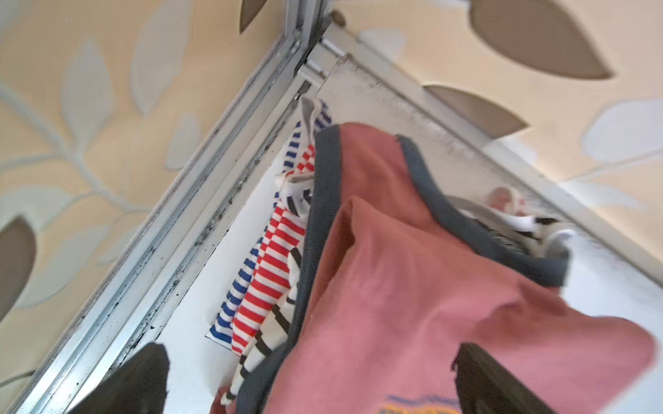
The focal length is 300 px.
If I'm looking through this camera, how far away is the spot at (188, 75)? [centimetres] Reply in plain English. Along the camera's viewing axis, the spot at (188, 75) is 19.9 cm out.
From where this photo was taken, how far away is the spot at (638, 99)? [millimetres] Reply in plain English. The camera is separated from the spot at (638, 99) by 227 mm.
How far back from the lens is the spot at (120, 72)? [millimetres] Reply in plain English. The depth of the spot at (120, 72) is 142 mm.
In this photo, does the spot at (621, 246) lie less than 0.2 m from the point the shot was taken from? nope
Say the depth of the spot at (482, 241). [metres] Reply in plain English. The estimated depth of the spot at (482, 241) from the camera is 0.201 m.
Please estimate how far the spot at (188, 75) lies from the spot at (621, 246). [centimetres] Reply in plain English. The actual distance between the spot at (188, 75) and the spot at (621, 246) is close to 46.4 cm.
